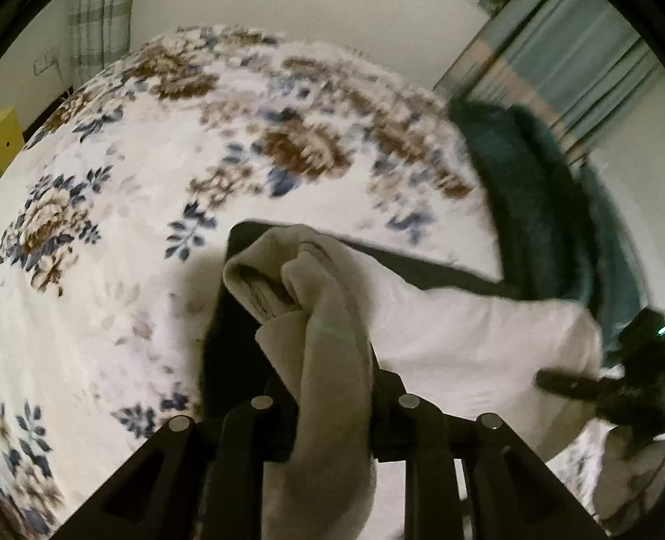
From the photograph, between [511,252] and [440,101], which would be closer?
[511,252]

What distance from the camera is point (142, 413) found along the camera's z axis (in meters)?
0.20

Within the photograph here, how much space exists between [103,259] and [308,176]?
1.063ft

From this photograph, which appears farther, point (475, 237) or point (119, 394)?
point (475, 237)

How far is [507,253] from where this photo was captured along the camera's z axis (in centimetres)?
51.9

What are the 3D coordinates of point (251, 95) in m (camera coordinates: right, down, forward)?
(-0.165, -0.362, 0.467)

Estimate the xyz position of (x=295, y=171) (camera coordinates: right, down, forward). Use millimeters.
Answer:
(-59, -157, 415)

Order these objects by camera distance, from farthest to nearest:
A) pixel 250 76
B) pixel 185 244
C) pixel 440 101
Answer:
pixel 440 101 > pixel 250 76 > pixel 185 244

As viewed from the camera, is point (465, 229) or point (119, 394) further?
point (465, 229)

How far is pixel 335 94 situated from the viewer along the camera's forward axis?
0.56m

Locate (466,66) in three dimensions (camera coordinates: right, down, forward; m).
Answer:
(0.574, -0.879, 0.834)

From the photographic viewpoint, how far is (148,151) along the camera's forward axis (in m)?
0.33

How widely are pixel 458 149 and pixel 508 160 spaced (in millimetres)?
170

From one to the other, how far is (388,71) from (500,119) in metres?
0.44

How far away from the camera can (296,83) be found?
53.6cm

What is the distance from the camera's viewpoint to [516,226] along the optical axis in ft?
1.61

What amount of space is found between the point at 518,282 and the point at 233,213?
526 mm

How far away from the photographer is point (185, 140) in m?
0.37

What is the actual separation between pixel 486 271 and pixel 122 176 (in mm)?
674

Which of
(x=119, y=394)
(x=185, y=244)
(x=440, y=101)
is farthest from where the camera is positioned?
(x=440, y=101)

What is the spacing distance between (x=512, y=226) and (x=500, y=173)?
6.06 inches

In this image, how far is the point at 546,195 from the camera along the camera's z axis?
1.492ft

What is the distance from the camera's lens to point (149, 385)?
0.22 metres
